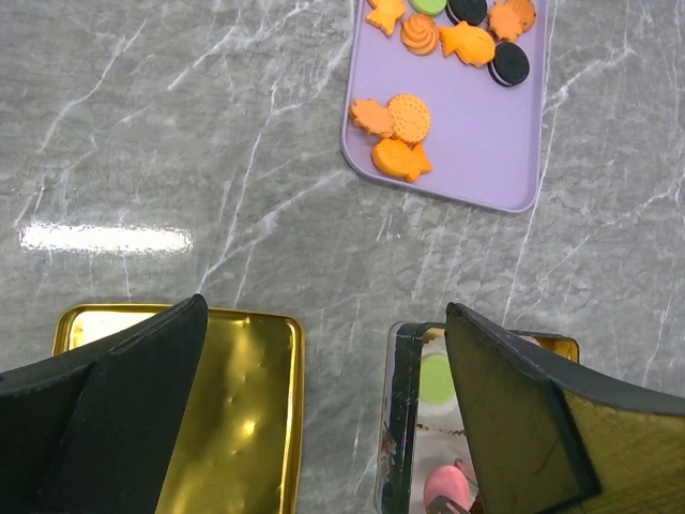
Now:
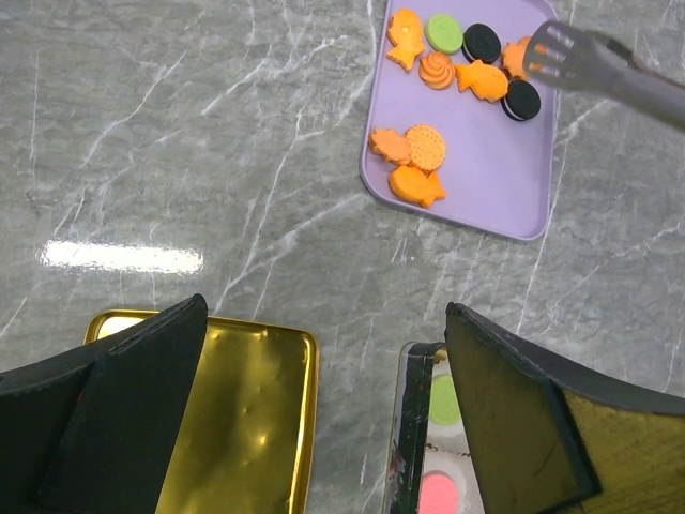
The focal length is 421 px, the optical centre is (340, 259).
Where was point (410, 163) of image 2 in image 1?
[393, 135]
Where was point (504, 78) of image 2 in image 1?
[491, 41]
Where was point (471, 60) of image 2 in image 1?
[456, 22]
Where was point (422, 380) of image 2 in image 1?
[411, 361]
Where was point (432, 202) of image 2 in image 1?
[418, 177]
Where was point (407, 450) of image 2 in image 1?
[397, 432]
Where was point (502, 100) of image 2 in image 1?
[489, 64]
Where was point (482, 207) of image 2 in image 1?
[469, 179]
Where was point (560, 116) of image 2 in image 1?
[549, 80]
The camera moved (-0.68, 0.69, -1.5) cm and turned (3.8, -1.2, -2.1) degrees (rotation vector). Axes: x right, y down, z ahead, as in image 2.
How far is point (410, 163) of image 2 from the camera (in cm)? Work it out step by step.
Same point in image 1: (393, 135)
Lens distortion: small
Without the rotation = (393, 135) rotated by (-3.8, 1.2, 2.1) degrees = (405, 167)
Parallax in x = 405 − 410 = -5 px, too small to triangulate
Estimated depth ≈ 40.5 cm
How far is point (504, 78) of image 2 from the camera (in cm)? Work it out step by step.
Same point in image 1: (491, 41)
Lens distortion: small
Without the rotation = (491, 41) rotated by (-3.8, 1.2, 2.1) degrees = (503, 79)
Parallax in x = 503 − 504 = -1 px, too small to triangulate
Estimated depth ≈ 44.8 cm
